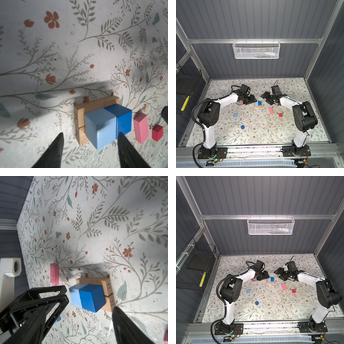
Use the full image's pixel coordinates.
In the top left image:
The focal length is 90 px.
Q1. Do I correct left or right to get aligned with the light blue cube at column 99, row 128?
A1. right

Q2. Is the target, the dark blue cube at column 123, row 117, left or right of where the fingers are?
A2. right

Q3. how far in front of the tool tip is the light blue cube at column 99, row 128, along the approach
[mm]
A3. 10

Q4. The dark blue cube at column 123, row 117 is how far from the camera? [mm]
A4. 122

